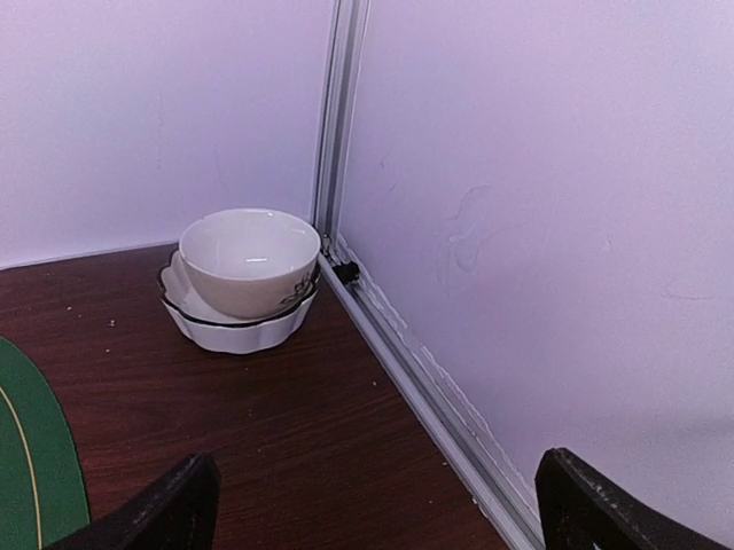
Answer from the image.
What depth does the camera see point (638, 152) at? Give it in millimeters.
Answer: 162 mm, roughly.
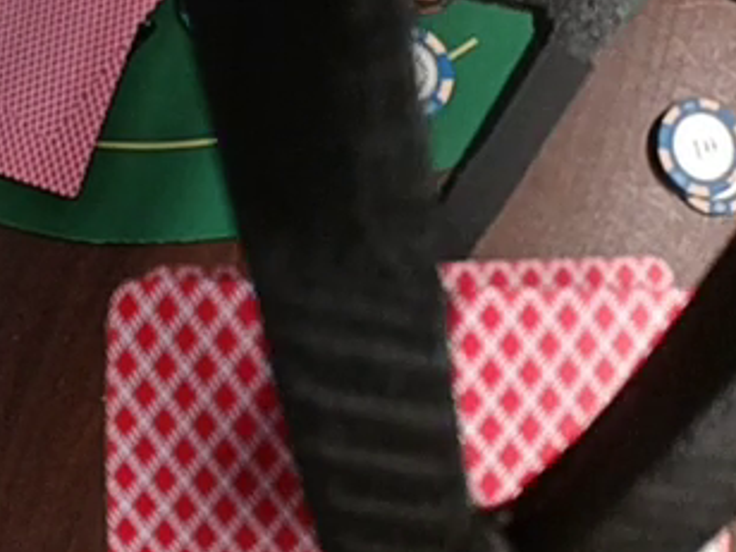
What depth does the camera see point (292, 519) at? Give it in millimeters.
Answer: 73 mm, roughly.
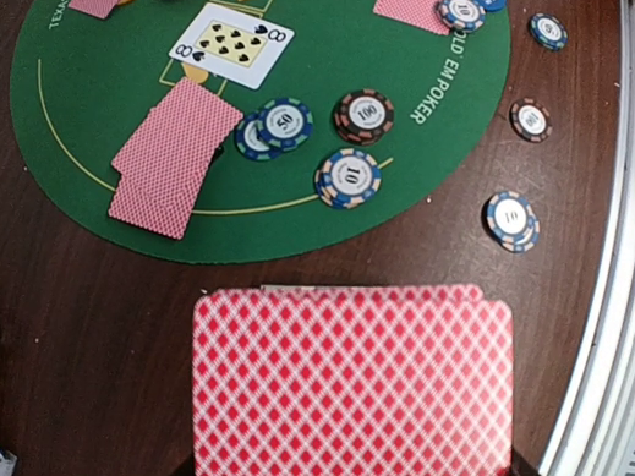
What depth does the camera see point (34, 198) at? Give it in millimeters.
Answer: 290 mm, roughly.
